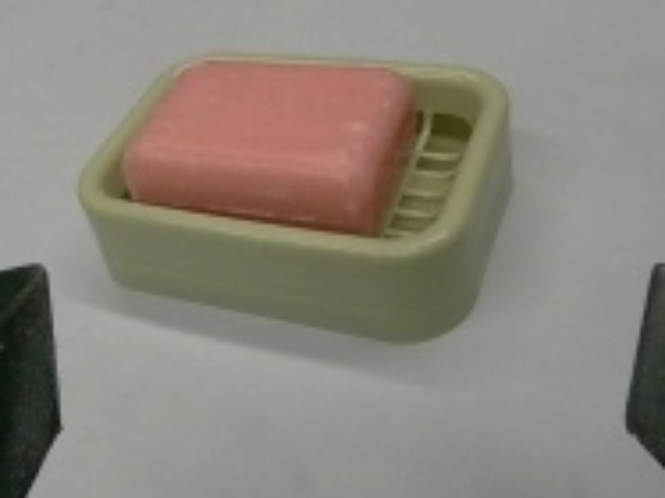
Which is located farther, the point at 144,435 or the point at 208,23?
the point at 208,23

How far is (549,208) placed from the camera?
244 millimetres

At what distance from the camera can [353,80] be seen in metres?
0.23

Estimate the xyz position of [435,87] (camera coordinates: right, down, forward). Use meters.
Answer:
(0.032, -0.050, 0.246)

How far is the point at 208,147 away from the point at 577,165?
0.392ft

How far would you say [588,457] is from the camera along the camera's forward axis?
18.5cm

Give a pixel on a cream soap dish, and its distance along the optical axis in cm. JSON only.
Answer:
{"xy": [311, 272], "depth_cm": 20.8}

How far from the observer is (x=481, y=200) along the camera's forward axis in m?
0.21

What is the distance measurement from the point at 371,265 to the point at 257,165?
0.04m

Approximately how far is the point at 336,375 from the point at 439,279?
0.127ft

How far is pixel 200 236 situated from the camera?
0.21 metres

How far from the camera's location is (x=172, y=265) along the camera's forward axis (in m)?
0.23

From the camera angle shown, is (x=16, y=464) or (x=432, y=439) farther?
(x=432, y=439)

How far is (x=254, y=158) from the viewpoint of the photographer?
21.3cm

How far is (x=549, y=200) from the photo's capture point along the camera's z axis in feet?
0.81

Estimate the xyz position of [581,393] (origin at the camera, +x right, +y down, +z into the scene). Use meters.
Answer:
(0.062, 0.036, 0.198)

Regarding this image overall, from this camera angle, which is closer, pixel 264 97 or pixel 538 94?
pixel 264 97

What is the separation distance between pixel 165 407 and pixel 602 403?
11.5cm
